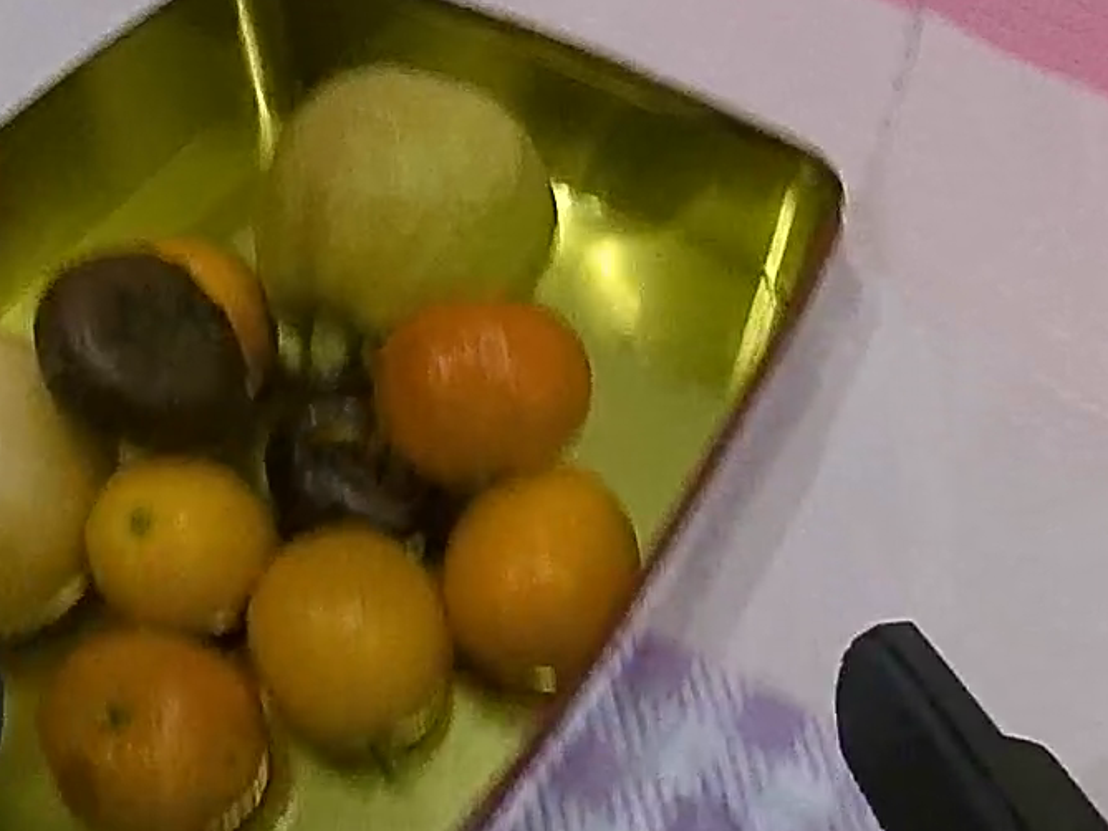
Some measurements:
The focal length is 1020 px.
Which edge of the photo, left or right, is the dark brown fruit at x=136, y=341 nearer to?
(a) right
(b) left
b
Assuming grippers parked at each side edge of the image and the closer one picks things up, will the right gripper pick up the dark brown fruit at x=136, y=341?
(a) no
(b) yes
a
